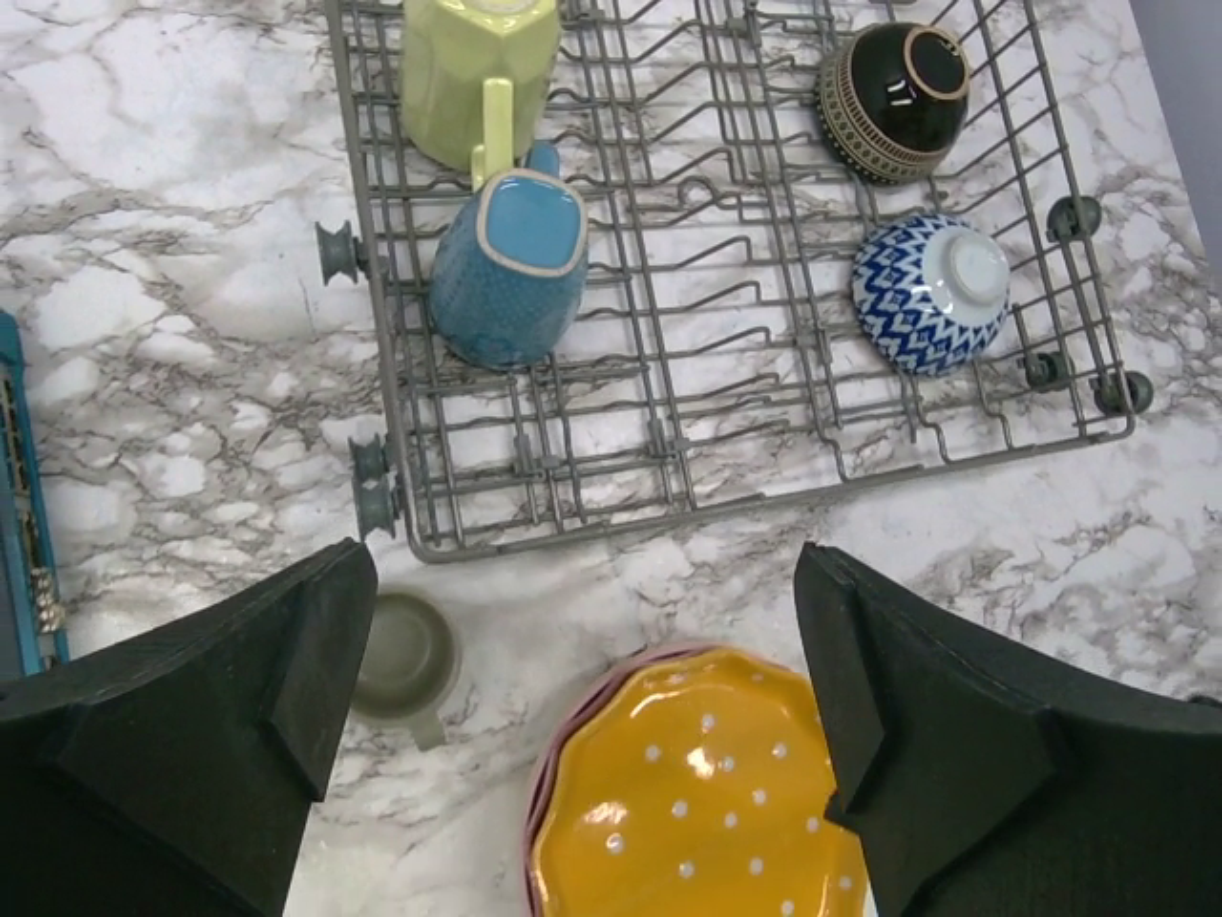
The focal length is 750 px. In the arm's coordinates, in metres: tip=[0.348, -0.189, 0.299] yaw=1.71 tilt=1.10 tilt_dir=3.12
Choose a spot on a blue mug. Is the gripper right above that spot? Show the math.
Blue mug: at (510, 266)
Going straight down, the gripper lands at: (448, 598)
Error right in the picture ≈ 0.010 m
Error up in the picture ≈ 0.143 m
Picture right, in the arm's axes = (cos(yaw), sin(yaw)) = (cos(1.71), sin(1.71)) = (-0.139, 0.990)
Picture up, in the arm's axes = (-sin(yaw), cos(yaw)) = (-0.990, -0.139)
Move = error right * picture right + error up * picture up = 0.010 * (-0.139, 0.990) + 0.143 * (-0.990, -0.139) = (-0.143, -0.010) m
Target = tip + move = (0.348, -0.189) + (-0.143, -0.010) = (0.205, -0.199) m
Length of the move = sqrt((-0.143)^2 + (-0.010)^2) = 0.143 m
Lined up (within 0.02 m)? 0.143 >= 0.02, so no
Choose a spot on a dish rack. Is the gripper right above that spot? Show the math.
Dish rack: at (715, 383)
Going straight down, the gripper lands at: (448, 598)
Error right in the picture ≈ 0.163 m
Error up in the picture ≈ 0.138 m
Picture right, in the arm's axes = (cos(yaw), sin(yaw)) = (cos(1.71), sin(1.71)) = (-0.139, 0.990)
Picture up, in the arm's axes = (-sin(yaw), cos(yaw)) = (-0.990, -0.139)
Move = error right * picture right + error up * picture up = 0.163 * (-0.139, 0.990) + 0.138 * (-0.990, -0.139) = (-0.159, 0.142) m
Target = tip + move = (0.348, -0.189) + (-0.159, 0.142) = (0.189, -0.047) m
Length of the move = sqrt((-0.159)^2 + 0.142^2) = 0.213 m
Lined up (within 0.02 m)? 0.213 >= 0.02, so no
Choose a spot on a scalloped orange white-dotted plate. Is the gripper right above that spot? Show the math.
Scalloped orange white-dotted plate: at (690, 797)
Going straight down, the gripper lands at: (448, 598)
Error right in the picture ≈ 0.124 m
Error up in the picture ≈ -0.103 m
Picture right, in the arm's axes = (cos(yaw), sin(yaw)) = (cos(1.71), sin(1.71)) = (-0.139, 0.990)
Picture up, in the arm's axes = (-sin(yaw), cos(yaw)) = (-0.990, -0.139)
Move = error right * picture right + error up * picture up = 0.124 * (-0.139, 0.990) + (-0.103) * (-0.990, -0.139) = (0.085, 0.137) m
Target = tip + move = (0.348, -0.189) + (0.085, 0.137) = (0.433, -0.052) m
Length of the move = sqrt(0.085^2 + 0.137^2) = 0.161 m
Lined up (within 0.02 m)? 0.161 >= 0.02, so no
